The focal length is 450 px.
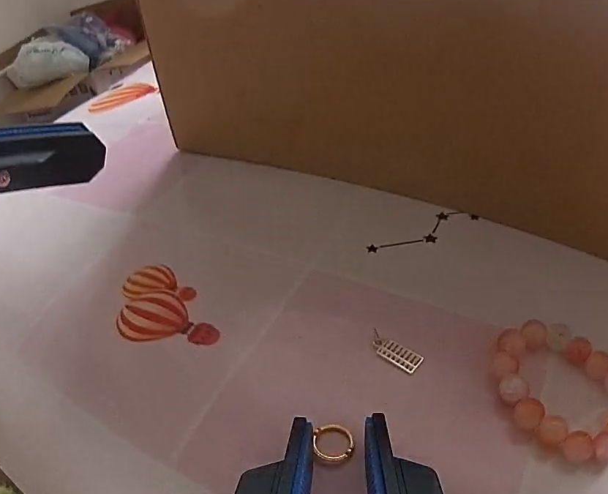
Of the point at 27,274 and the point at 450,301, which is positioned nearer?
the point at 450,301

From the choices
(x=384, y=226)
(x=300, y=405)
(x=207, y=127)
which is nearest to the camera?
(x=300, y=405)

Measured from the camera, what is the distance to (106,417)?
139 mm

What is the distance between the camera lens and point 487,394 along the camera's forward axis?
0.130 meters

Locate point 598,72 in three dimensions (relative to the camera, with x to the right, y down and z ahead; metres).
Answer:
(0.094, -0.062, 0.118)

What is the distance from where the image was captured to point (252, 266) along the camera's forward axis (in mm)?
185

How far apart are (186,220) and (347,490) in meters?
0.147

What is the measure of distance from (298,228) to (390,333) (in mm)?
68

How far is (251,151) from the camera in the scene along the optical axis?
0.238 metres

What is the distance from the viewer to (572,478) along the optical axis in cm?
10.3

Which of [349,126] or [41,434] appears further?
[349,126]

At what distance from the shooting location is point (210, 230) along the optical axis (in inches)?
8.10

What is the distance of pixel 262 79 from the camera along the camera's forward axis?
0.653 feet

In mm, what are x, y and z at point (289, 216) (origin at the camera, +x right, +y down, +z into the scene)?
(-7, -14, 205)

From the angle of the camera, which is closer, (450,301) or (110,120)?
(450,301)

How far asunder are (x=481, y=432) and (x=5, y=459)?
171 millimetres

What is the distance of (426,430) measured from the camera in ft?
0.406

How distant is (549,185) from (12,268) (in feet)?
0.865

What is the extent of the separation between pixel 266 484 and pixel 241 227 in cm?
13.5

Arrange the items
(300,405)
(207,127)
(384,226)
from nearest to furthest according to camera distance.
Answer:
(300,405)
(384,226)
(207,127)

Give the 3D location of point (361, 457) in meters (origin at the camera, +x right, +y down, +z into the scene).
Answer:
(0.016, 0.061, 0.120)

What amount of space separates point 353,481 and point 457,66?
5.63 inches

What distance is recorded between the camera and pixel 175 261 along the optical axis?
19.3 centimetres
